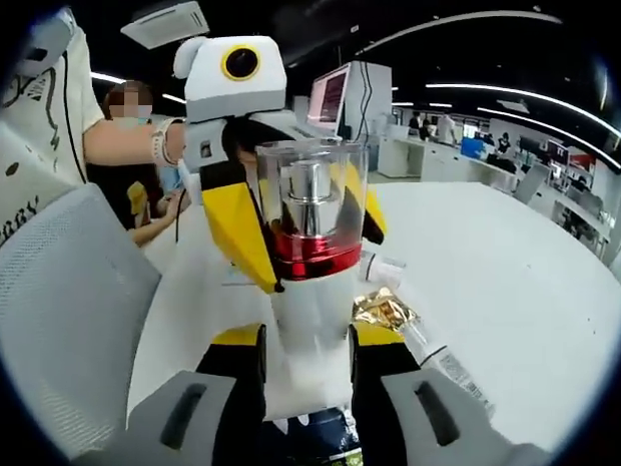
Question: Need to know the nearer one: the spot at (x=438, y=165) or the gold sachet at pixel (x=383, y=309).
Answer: The closer one is the gold sachet at pixel (x=383, y=309).

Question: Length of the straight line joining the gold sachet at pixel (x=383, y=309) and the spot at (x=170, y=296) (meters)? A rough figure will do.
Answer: It comes to 0.25 meters.

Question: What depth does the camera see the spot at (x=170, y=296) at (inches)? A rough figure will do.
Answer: 9 inches, roughly.

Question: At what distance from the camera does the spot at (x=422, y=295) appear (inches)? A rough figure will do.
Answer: It's roughly 9 inches from the lens.

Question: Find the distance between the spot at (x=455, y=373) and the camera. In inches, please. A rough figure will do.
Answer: The spot at (x=455, y=373) sits about 4 inches away.

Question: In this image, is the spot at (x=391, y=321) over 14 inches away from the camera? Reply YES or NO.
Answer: NO.

